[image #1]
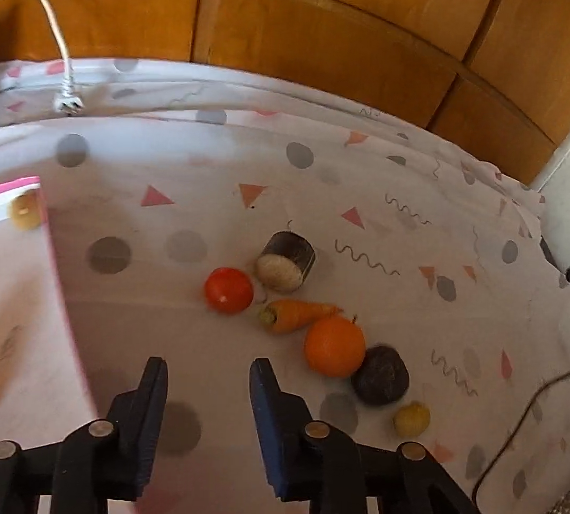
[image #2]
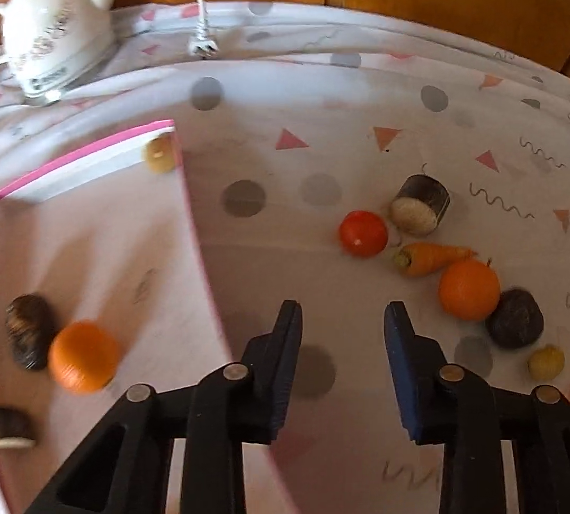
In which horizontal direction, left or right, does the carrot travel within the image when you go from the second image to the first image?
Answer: left
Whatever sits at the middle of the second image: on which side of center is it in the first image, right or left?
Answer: left
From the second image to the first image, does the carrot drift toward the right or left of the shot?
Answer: left
